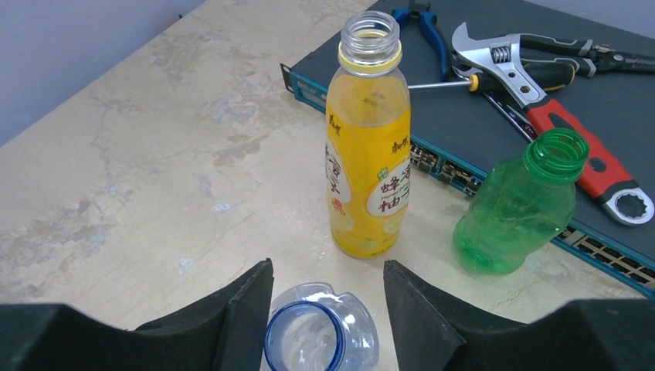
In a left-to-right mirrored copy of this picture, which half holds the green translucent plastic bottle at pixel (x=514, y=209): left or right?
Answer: Left.
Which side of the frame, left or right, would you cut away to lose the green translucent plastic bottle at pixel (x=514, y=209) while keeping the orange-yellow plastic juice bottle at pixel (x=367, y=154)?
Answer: Right.
